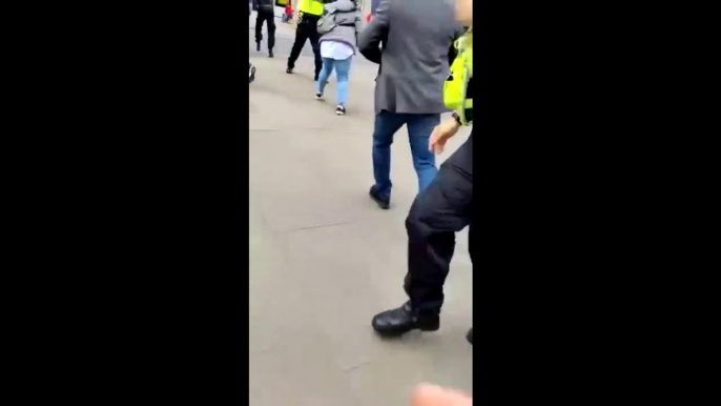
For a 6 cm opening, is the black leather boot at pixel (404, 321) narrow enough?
Nope.
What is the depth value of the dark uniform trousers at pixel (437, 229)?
430 cm.
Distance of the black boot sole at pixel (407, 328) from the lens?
470 cm.
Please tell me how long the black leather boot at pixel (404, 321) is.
31 cm.
